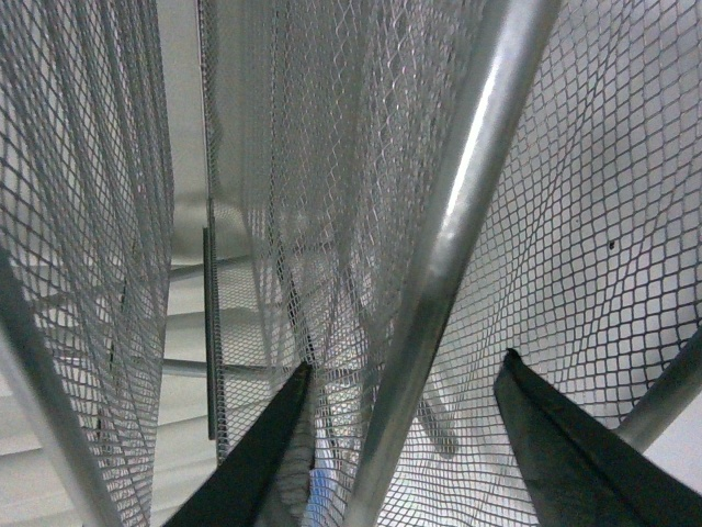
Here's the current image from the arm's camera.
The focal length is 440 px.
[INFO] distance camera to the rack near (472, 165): 6.7 centimetres
